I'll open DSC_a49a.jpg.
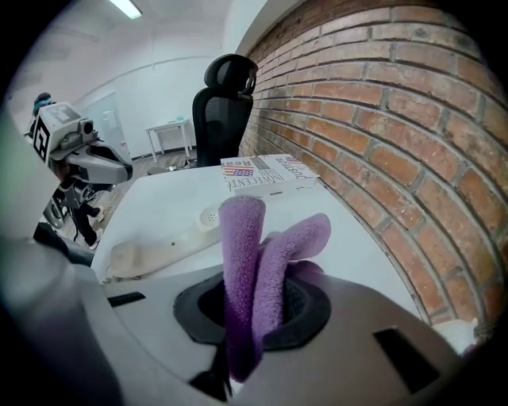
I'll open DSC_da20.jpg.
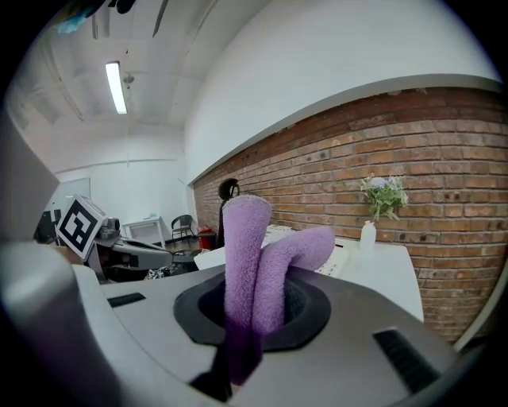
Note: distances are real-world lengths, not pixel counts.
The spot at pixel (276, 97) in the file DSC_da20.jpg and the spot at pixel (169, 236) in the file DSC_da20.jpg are 339cm apart.
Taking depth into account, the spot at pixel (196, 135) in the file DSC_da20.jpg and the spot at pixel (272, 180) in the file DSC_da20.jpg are 177cm apart.
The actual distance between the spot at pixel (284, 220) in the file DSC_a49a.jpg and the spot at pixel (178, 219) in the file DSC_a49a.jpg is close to 22cm.
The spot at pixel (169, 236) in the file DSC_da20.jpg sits 257cm from the camera.
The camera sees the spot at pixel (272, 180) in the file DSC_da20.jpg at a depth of 88cm.
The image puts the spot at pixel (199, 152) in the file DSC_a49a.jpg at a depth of 48cm.
